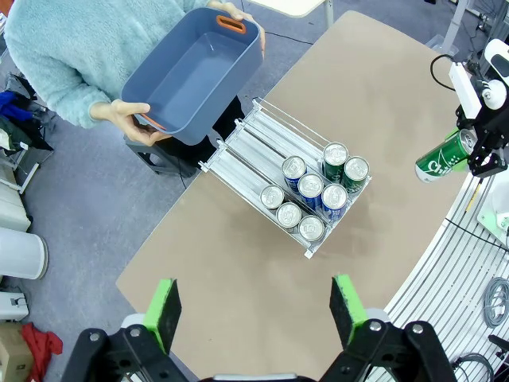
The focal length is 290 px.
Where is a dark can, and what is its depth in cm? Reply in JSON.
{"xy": [294, 165], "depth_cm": 55.8}
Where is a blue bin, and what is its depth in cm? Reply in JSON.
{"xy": [188, 79], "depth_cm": 62.5}
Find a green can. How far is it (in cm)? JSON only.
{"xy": [437, 163], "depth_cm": 41.8}
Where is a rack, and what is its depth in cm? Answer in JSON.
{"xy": [246, 162], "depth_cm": 75.9}
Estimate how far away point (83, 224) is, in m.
1.897
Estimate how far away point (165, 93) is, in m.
0.625
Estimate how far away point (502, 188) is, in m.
0.669
